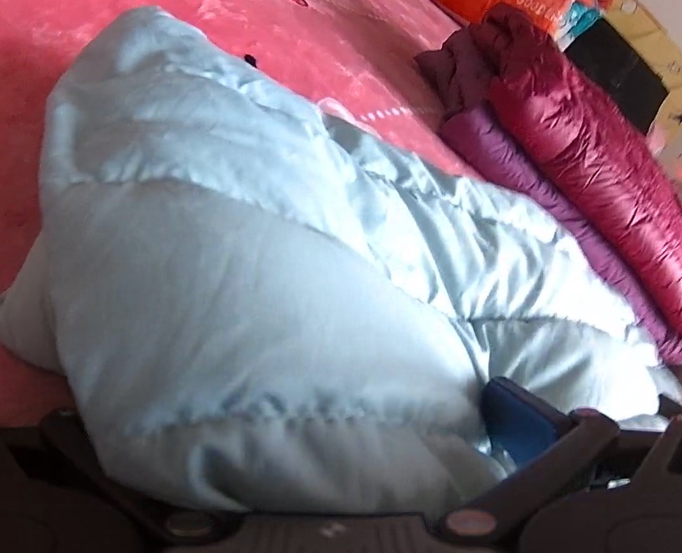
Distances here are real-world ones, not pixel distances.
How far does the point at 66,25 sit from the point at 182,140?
166 mm

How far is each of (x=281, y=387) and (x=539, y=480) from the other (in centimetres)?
4.7

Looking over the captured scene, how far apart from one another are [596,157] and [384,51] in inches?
10.20

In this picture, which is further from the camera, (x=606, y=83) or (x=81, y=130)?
(x=606, y=83)

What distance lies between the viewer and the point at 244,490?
0.067 m

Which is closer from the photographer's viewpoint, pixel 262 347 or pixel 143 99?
pixel 262 347

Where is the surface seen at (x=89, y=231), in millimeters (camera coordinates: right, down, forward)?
(-49, -9, 83)

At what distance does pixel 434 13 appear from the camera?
1.016 metres

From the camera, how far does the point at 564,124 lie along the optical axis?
37.7 centimetres

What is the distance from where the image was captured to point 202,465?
0.221 ft

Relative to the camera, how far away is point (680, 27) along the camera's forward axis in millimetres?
1255

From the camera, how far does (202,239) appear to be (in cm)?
8.5

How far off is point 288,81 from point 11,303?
243 mm

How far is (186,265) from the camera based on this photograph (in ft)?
0.265

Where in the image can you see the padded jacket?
[271, 233]

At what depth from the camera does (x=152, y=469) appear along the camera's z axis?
0.218 feet

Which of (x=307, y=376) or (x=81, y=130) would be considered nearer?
(x=307, y=376)

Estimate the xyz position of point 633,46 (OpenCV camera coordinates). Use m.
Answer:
(1.036, -0.807, 1.308)
